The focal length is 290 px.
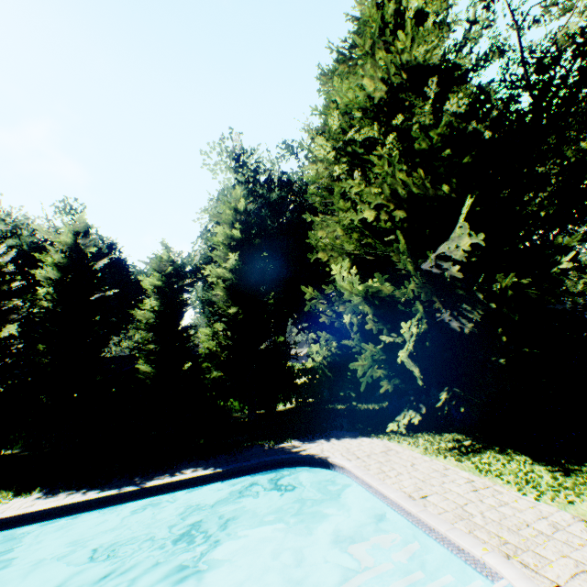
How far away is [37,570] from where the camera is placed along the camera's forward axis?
8.77 m

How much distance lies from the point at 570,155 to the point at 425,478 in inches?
790

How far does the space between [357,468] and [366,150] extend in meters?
15.1

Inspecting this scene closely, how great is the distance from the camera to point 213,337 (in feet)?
64.3

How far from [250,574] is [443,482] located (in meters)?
6.03

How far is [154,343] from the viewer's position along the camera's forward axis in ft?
58.3

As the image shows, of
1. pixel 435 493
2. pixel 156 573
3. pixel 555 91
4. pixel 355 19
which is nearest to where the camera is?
pixel 435 493

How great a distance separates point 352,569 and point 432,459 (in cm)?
403

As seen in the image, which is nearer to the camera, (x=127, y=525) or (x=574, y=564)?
(x=574, y=564)

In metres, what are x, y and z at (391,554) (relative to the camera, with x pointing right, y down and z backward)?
(2.59, 6.92, -7.78)

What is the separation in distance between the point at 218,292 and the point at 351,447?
496 inches

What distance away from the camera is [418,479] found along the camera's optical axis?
8.41 metres

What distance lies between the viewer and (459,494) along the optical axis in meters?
7.34

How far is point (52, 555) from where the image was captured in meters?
8.95

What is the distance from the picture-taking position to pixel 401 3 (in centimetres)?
1666

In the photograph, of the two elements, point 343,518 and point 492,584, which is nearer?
point 492,584

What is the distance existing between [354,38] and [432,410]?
18.9 m

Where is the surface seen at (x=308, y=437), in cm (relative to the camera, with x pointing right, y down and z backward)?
(70, 673, -1366)

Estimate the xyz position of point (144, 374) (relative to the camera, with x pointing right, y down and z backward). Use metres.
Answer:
(-8.97, 4.89, -17.67)

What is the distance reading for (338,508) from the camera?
1030 cm

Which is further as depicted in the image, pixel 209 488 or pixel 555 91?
pixel 555 91

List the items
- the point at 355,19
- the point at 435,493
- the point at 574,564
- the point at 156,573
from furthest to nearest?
the point at 355,19 > the point at 156,573 > the point at 435,493 > the point at 574,564

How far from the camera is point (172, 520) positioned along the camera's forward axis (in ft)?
32.9
